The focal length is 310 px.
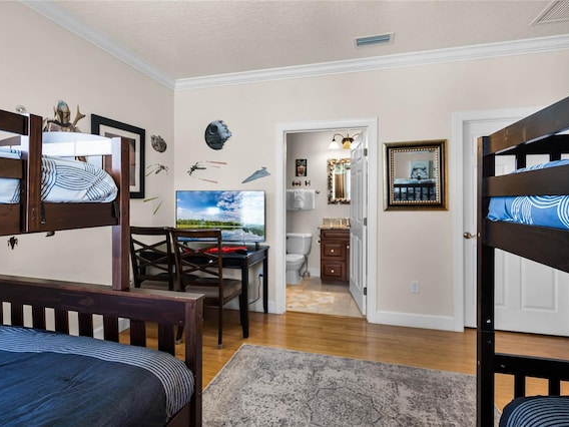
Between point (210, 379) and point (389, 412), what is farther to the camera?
point (210, 379)

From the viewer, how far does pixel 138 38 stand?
2.56 meters

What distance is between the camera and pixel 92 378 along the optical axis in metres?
0.95

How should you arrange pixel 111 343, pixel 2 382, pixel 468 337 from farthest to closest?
pixel 468 337, pixel 111 343, pixel 2 382

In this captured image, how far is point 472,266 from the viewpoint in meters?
2.92

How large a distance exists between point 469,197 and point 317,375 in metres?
2.11

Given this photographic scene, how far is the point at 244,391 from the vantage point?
6.17 feet

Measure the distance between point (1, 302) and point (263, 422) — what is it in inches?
55.8

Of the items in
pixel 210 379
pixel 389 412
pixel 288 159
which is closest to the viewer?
pixel 389 412

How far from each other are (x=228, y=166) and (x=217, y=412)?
236cm

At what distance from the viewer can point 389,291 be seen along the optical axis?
3033 mm

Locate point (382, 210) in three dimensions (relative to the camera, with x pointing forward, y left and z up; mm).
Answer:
(3039, -951, 25)

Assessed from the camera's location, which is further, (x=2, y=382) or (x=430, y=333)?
(x=430, y=333)

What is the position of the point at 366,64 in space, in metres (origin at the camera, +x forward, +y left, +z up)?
(2.98, -0.78, 1.43)

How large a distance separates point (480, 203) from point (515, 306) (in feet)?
7.44

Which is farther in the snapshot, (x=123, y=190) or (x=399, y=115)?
(x=399, y=115)

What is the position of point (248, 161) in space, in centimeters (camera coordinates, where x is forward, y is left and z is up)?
(335, 39, 56)

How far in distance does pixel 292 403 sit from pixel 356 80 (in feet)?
9.14

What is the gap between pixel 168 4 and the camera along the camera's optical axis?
210cm

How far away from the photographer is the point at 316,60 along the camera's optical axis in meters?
2.99

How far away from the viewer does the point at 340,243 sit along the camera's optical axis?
14.7 ft

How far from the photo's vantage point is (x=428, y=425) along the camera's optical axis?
5.28 feet

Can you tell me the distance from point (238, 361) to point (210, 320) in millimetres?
909
